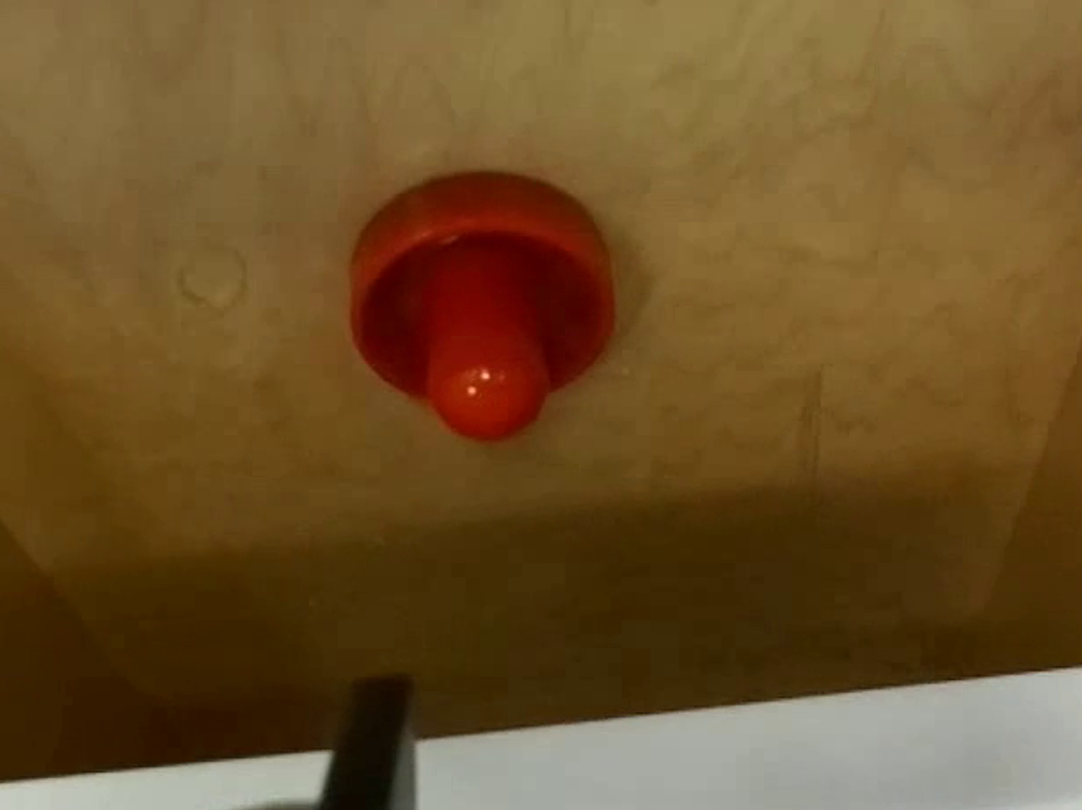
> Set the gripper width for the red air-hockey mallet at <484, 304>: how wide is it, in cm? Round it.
8 cm.
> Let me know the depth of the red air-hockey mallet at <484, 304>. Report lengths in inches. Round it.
14 in.
